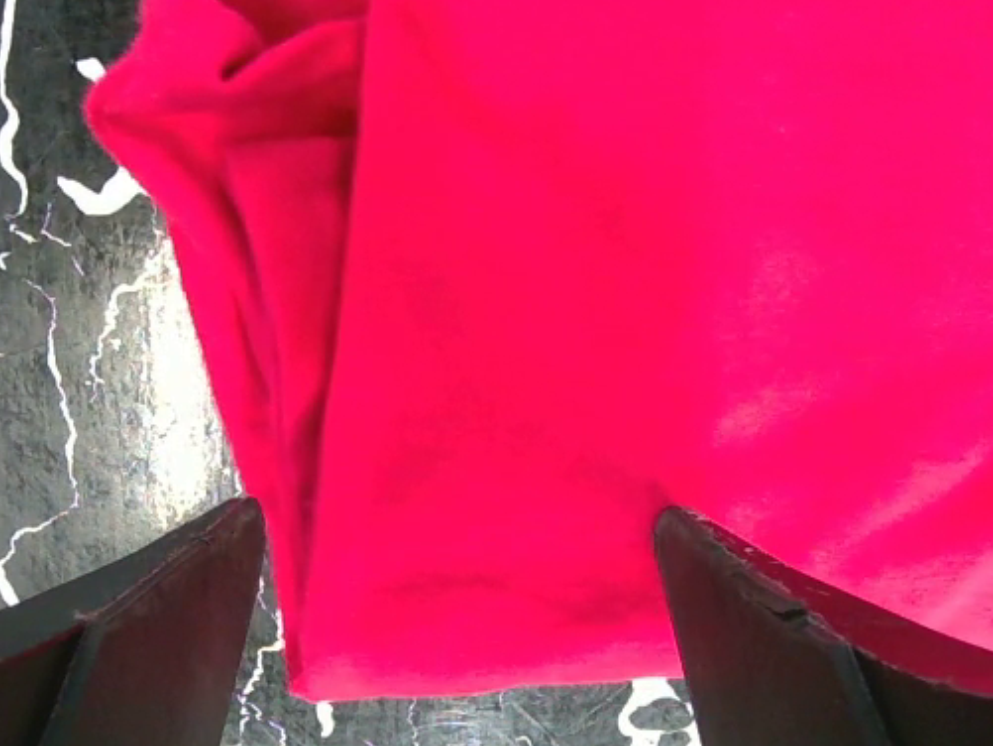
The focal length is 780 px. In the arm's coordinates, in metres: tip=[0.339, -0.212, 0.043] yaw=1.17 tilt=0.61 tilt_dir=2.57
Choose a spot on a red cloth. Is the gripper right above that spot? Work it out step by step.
Red cloth: pixel (571, 239)
Where the gripper would land: (455, 505)
Gap right in the picture ≈ 0.024 m
Gap up in the picture ≈ 0.054 m
Picture right, in the arm's axes = (cos(yaw), sin(yaw)) = (cos(1.17), sin(1.17)) = (0.390, 0.921)
Picture up, in the arm's axes = (-sin(yaw), cos(yaw)) = (-0.921, 0.390)
Move = gap right × picture right + gap up × picture up = 0.024 × (0.390, 0.921) + 0.054 × (-0.921, 0.390) = (-0.040, 0.043) m
New position = tip + move = (0.339, -0.212) + (-0.040, 0.043) = (0.299, -0.169) m
Distance to move = √((-0.040)² + 0.043²) = 0.059 m
Lined up (within 0.02 m)? 0.059 ≥ 0.02, so no
